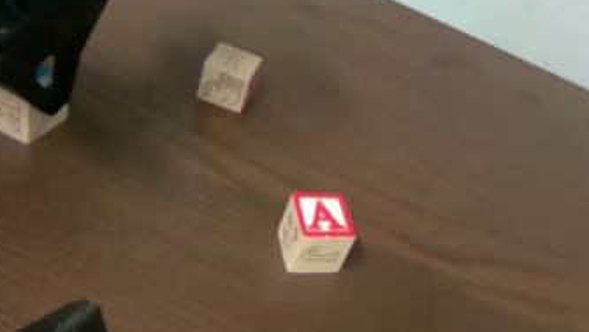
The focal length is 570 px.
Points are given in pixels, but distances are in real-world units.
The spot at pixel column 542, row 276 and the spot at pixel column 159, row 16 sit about 331 millimeters from each other.
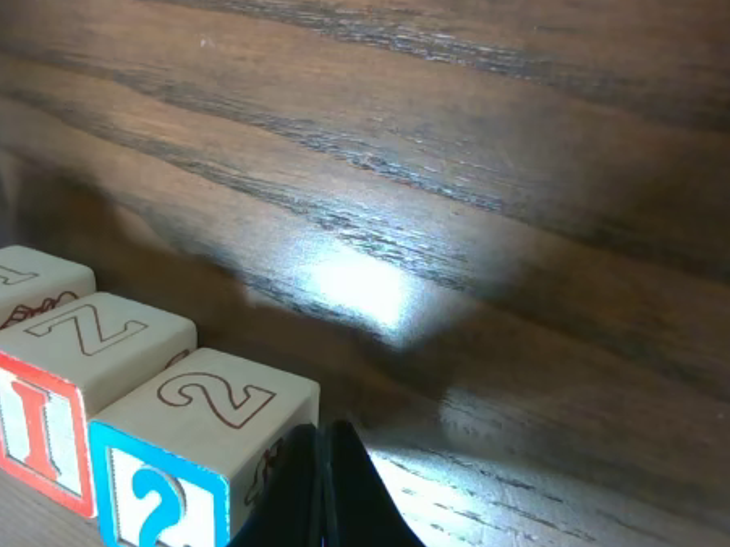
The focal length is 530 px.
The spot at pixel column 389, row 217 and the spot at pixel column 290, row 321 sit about 28 millimeters from each other.
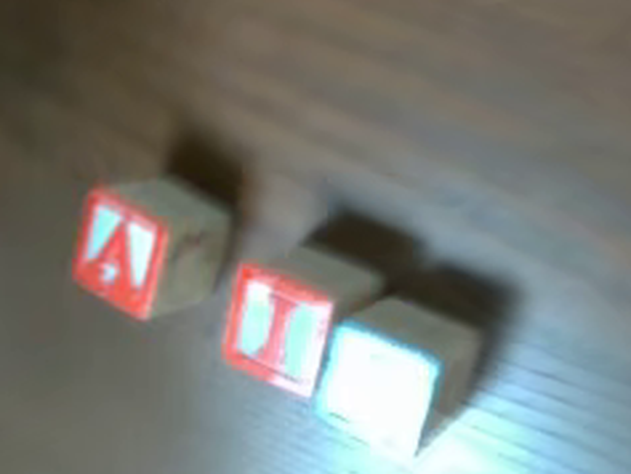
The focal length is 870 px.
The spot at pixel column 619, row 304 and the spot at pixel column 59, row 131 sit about 188 millimeters from each other.
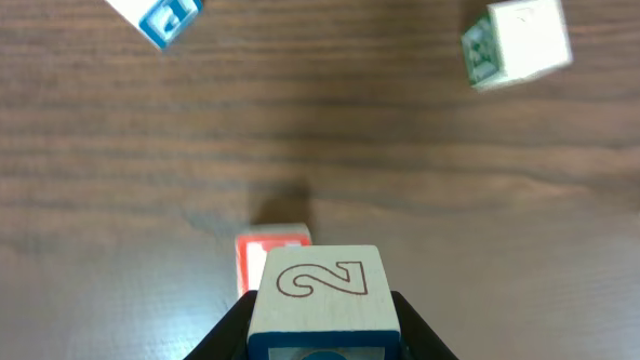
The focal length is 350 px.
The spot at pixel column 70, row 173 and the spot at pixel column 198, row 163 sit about 60 millimeters from each other.
